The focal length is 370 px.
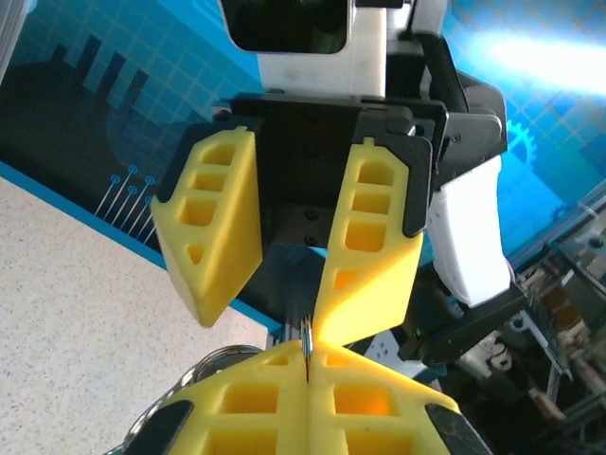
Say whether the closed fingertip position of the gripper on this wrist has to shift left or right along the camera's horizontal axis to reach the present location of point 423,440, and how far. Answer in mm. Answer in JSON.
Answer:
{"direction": "right", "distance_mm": 17}

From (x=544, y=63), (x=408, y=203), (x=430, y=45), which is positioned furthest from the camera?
(x=544, y=63)

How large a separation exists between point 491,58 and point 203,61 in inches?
19.05

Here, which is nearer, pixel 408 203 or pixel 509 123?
pixel 408 203

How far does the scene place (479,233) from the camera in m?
0.316

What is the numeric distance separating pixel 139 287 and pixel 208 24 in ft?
1.537

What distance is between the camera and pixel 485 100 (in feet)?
0.731

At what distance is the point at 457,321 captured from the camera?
378 mm

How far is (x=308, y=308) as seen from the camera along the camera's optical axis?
2.799 ft

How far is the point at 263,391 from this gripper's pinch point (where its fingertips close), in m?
0.024

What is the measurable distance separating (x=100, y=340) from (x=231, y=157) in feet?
1.770

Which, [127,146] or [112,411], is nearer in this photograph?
[112,411]

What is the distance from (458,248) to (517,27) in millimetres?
482

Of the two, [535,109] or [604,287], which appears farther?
[535,109]

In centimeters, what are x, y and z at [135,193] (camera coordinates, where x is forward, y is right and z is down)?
(72.7, -33.1, -6.5)

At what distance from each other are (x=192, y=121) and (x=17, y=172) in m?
0.359

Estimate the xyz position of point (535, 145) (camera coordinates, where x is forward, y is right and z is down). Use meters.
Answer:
(0.679, 0.433, -0.151)

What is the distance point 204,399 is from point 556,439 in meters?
3.395

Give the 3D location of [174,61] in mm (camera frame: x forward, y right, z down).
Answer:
(615, -216, -278)

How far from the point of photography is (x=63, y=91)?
63.7cm

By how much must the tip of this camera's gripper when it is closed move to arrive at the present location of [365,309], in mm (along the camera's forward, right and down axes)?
(7, 16, -12)

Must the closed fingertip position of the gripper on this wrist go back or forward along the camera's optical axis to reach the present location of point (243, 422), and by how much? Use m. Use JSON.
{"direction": "back", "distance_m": 0.035}

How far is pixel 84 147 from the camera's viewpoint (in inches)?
26.94

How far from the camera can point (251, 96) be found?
0.475ft

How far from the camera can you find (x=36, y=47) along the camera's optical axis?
605mm

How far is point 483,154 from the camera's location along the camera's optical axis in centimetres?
23.2

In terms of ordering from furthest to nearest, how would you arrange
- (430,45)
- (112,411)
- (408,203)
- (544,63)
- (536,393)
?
1. (536,393)
2. (544,63)
3. (112,411)
4. (430,45)
5. (408,203)
